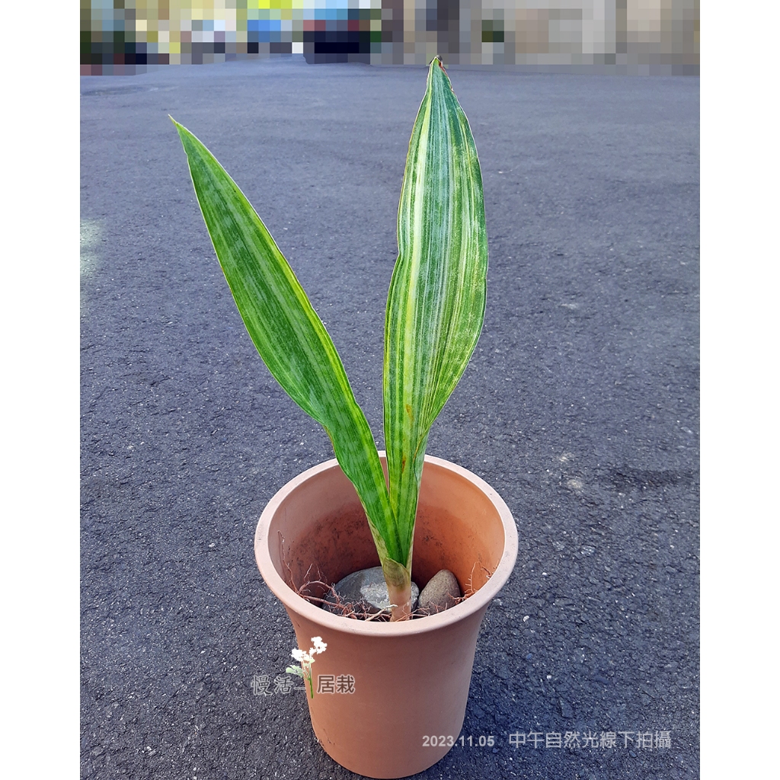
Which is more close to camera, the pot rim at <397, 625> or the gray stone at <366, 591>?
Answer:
It looks like the pot rim is nearer.
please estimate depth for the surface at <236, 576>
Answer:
That's 98.0 centimetres.
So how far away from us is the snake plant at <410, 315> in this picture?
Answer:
About 63.9 centimetres from the camera.
